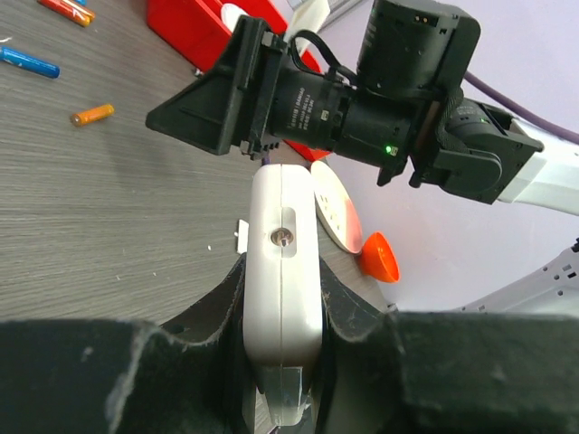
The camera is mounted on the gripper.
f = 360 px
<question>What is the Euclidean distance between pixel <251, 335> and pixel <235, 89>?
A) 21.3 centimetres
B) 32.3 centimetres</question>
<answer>A)</answer>
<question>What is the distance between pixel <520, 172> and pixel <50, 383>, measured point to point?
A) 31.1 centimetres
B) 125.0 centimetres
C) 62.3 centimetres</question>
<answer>A)</answer>
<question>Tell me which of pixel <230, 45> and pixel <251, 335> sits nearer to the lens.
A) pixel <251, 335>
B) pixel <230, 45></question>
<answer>A)</answer>
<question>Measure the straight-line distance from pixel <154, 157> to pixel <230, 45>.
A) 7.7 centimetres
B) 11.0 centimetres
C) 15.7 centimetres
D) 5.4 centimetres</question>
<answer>C)</answer>
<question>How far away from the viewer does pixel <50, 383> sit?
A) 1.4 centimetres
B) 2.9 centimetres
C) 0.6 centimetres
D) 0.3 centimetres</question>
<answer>B)</answer>
